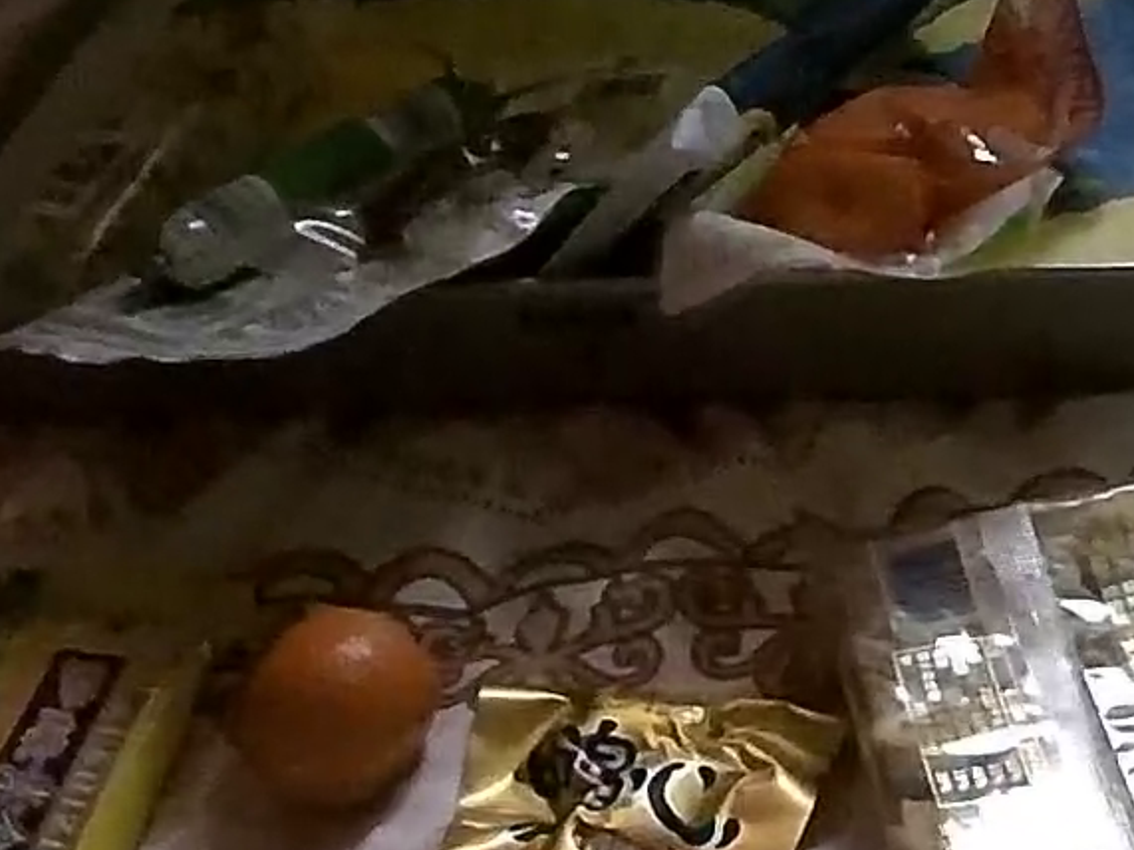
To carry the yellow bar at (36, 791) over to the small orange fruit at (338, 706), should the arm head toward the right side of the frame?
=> yes
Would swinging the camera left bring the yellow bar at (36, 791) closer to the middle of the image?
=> yes
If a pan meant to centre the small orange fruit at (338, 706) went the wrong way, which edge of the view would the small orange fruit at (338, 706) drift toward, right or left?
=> left
